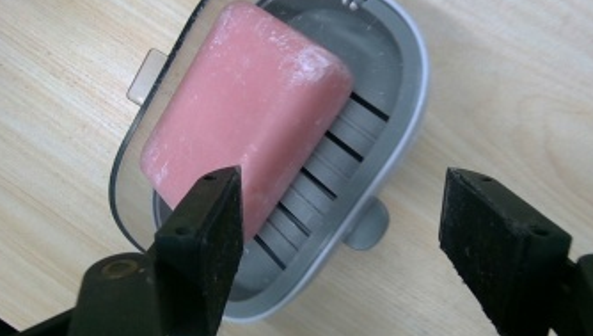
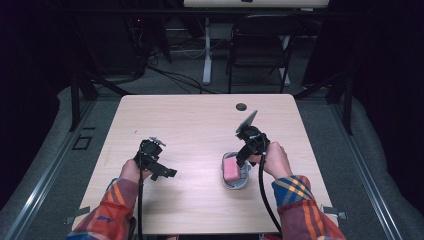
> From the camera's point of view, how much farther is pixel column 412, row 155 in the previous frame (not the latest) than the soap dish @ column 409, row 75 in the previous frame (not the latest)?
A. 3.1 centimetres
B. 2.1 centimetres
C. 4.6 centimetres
C
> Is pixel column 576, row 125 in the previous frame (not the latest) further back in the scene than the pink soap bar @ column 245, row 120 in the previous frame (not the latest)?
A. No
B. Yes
B
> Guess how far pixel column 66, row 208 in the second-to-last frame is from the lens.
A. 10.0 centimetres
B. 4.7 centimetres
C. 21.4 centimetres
C
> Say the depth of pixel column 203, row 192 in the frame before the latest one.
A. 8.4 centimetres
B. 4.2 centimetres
A
